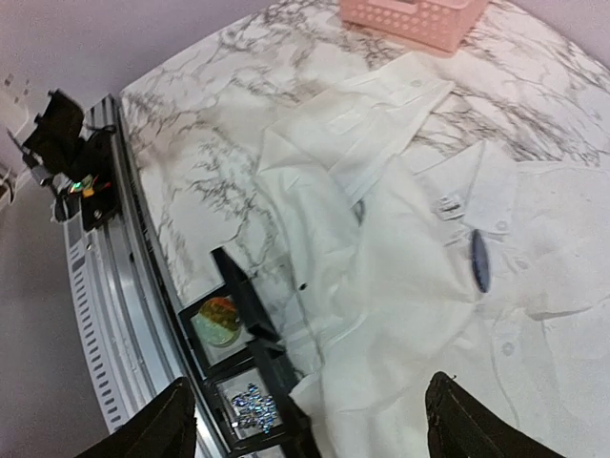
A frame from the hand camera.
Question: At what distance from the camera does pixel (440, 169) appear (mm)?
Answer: approximately 308 mm

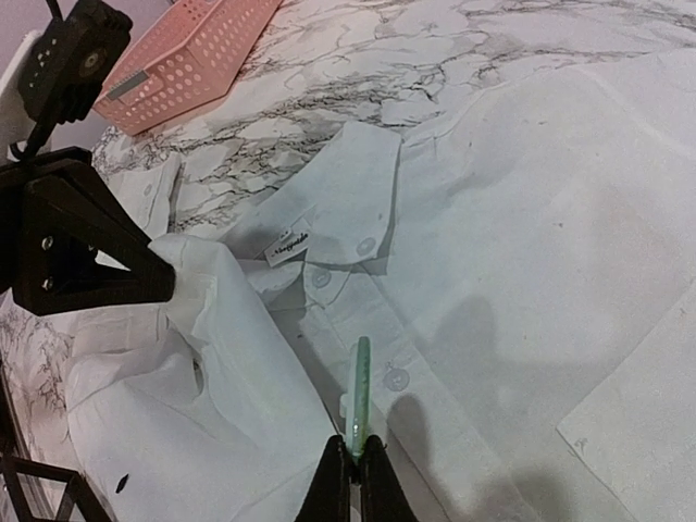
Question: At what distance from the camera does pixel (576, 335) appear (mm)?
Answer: approximately 138 mm

